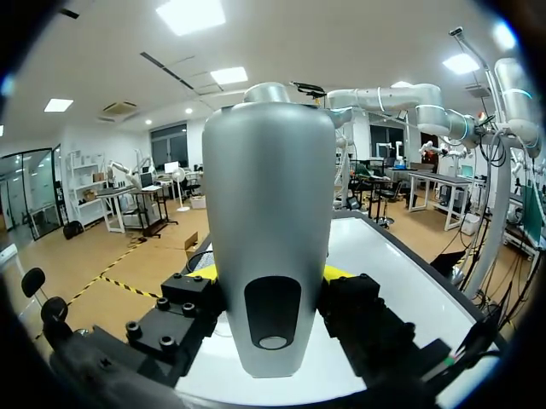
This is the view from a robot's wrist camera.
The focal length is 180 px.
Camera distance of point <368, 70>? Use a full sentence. Measured from the camera, point <368, 70> is 2.30 meters away.
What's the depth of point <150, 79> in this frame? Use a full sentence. From where the picture was taken, point <150, 79> is about 2.00 meters away.
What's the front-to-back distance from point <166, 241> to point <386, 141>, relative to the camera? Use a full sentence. Along the optical axis, point <386, 141> is offset behind point <166, 241> by 2.70 meters.
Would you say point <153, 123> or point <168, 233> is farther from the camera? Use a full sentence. Seen from the camera, of point <153, 123> and point <168, 233> the further one is point <153, 123>.
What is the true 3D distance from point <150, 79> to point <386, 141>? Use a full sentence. The vector from point <150, 79> to point <386, 141> has a length of 6.54 meters.
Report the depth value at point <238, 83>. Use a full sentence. Point <238, 83> sits 3.11 meters from the camera.
